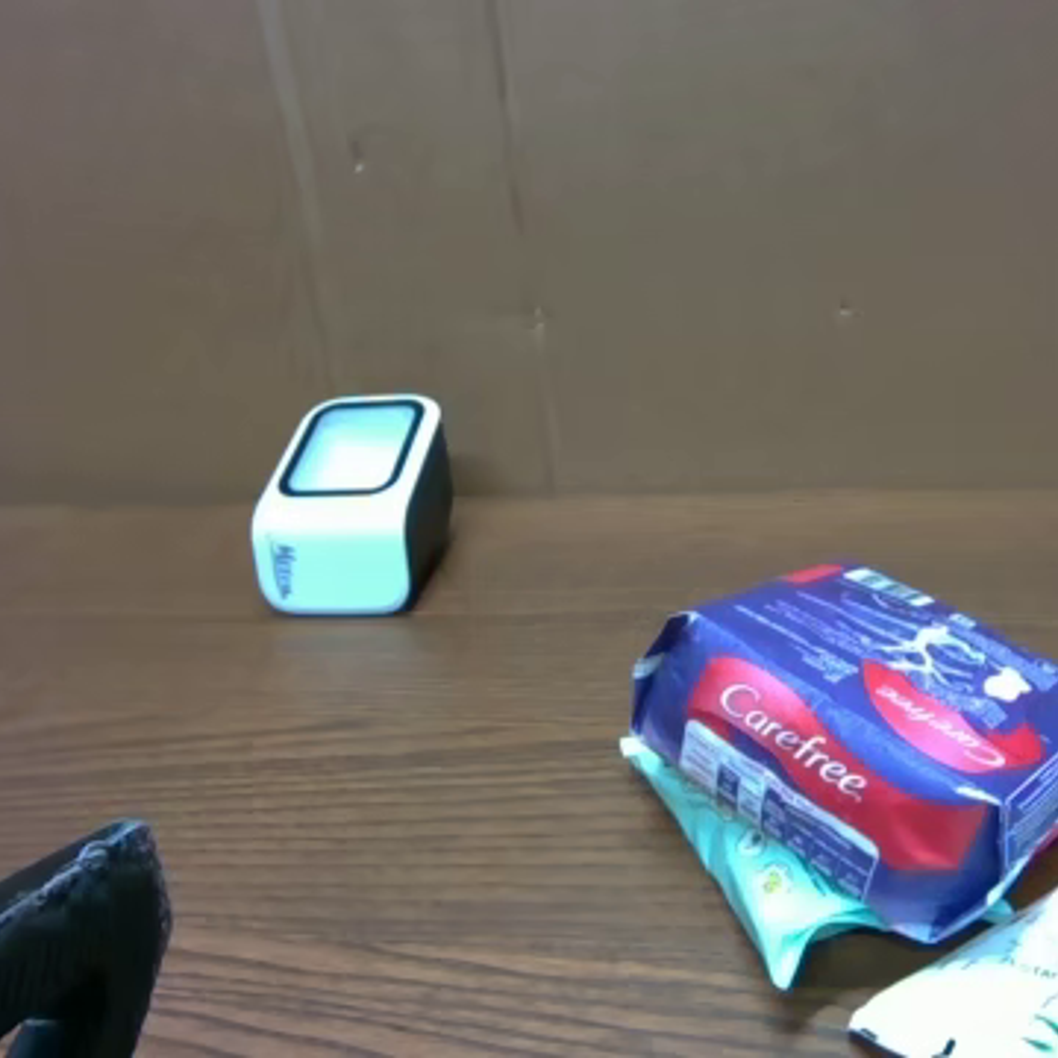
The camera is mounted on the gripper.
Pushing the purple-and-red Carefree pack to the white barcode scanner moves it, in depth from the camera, farther
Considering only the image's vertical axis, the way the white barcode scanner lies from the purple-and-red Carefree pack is up.
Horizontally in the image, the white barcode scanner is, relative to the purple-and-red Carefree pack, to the left.
